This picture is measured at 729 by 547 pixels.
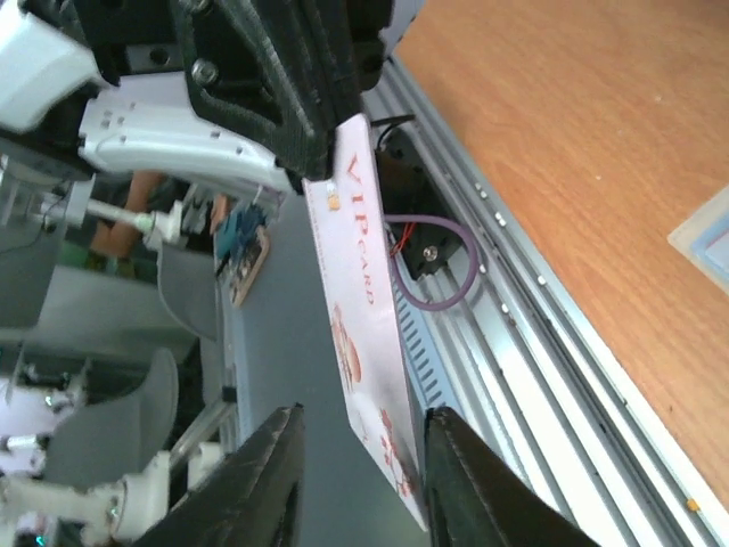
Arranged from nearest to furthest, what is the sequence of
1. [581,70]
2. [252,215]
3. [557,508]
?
[557,508] < [581,70] < [252,215]

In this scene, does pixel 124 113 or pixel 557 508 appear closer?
pixel 557 508

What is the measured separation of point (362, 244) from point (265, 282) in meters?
0.691

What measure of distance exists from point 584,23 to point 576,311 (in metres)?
0.235

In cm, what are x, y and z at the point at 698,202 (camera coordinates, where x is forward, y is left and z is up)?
(26.3, -20.0, 4.0)

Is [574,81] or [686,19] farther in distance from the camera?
[574,81]

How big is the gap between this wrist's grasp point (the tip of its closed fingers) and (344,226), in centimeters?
4.4

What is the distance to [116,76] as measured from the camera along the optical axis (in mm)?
148

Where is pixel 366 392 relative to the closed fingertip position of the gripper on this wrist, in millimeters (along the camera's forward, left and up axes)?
(21, -1, 2)

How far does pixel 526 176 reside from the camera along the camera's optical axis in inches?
14.64

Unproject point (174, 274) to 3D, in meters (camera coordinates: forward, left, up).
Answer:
(0.986, 0.411, -0.008)

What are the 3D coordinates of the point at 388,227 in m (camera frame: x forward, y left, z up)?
(0.482, -0.030, 0.046)

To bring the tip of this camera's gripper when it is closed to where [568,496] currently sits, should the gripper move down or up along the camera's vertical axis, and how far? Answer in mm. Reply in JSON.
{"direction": "down", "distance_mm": 111}

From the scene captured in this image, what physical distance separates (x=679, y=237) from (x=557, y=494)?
179 millimetres

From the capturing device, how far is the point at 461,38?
486 mm

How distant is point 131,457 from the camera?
1.340 metres

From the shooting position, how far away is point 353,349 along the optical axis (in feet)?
0.384

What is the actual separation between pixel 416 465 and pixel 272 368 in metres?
0.602

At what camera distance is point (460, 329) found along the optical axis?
0.389 m

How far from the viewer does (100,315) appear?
296.1 centimetres

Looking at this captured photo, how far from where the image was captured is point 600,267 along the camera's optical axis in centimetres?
30.3

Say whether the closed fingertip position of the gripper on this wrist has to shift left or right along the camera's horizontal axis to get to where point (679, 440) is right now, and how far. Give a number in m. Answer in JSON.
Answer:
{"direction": "right", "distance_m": 0.175}

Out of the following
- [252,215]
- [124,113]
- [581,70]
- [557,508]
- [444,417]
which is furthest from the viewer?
[252,215]

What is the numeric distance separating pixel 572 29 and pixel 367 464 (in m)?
0.436

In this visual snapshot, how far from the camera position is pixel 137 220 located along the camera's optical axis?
1.209m

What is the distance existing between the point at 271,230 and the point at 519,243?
52.0cm

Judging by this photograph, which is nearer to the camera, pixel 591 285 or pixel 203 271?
pixel 591 285
